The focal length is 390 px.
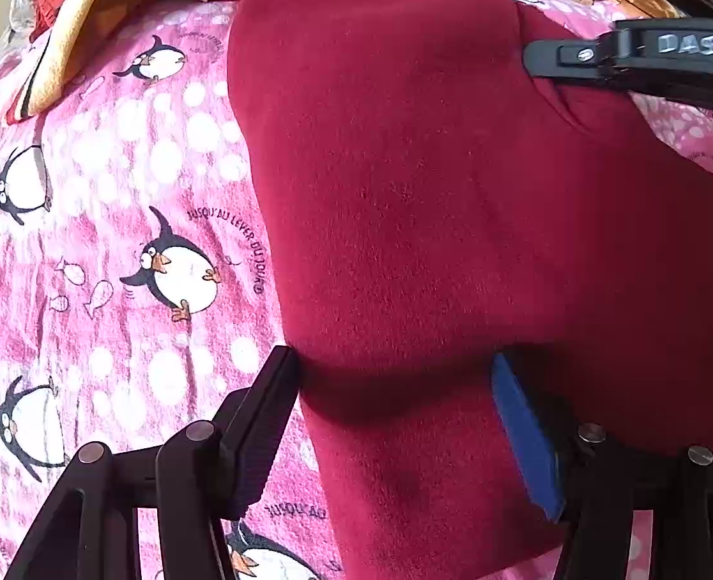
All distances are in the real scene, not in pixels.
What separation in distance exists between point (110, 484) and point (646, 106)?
37.4 centimetres

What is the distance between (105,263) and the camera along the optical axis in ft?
0.566

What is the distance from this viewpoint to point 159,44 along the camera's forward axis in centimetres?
19.7

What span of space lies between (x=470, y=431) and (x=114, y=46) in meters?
0.304

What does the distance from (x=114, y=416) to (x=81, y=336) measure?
0.045 metres

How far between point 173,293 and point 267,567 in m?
0.124

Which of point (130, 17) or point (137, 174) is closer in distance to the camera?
point (137, 174)

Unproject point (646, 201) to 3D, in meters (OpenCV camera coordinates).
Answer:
(0.123, -0.036, 0.132)

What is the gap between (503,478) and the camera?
0.351 feet

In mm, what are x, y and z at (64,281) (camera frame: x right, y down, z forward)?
(-157, -1, 168)

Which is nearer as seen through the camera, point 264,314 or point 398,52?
point 398,52

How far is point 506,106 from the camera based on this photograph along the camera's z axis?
0.466ft

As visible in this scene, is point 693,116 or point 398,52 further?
point 693,116

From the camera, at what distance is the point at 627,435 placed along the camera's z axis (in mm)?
115

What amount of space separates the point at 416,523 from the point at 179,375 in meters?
0.112

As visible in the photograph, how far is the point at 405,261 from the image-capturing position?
124 millimetres

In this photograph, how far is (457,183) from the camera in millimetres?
134

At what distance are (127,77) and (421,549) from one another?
0.275m

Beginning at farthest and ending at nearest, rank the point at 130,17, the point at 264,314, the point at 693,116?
the point at 693,116 > the point at 130,17 > the point at 264,314

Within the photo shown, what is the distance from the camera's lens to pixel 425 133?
0.135 meters

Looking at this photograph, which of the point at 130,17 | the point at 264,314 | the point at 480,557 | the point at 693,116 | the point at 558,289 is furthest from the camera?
the point at 693,116

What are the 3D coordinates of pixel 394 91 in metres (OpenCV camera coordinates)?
(0.013, -0.076, 0.137)

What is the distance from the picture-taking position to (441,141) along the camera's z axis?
0.136 metres
